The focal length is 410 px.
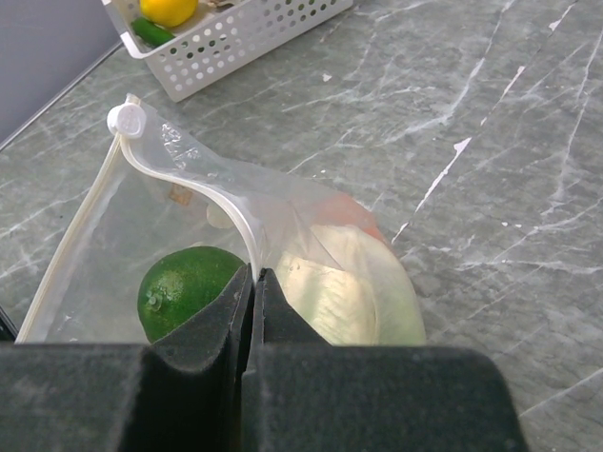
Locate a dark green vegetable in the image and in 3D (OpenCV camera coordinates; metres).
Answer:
[152,31], at (-0.205, -0.267, 0.551)

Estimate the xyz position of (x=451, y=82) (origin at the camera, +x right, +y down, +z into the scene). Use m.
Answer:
(0.161, -0.155, 0.457)

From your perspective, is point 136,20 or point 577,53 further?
point 136,20

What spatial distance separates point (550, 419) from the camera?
11.70 inches

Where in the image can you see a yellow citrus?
[167,9]

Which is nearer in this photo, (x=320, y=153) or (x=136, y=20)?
(x=320, y=153)

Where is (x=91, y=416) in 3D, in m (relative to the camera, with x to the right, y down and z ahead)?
(-0.015, 0.014, 0.029)

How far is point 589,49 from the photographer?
44.6cm

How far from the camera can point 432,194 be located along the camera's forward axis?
396mm

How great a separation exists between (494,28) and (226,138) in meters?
0.332

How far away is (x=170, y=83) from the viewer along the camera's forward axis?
0.486m

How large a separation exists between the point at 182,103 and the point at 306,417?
538 millimetres

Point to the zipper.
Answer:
(196,184)

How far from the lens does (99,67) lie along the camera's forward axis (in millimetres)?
588

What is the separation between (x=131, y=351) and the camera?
0.108 ft

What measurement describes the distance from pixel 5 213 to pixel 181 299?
1.381 ft

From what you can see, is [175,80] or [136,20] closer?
[175,80]

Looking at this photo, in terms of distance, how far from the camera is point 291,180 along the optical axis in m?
0.412

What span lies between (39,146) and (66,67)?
16.2 centimetres

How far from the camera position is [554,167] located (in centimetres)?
38.9
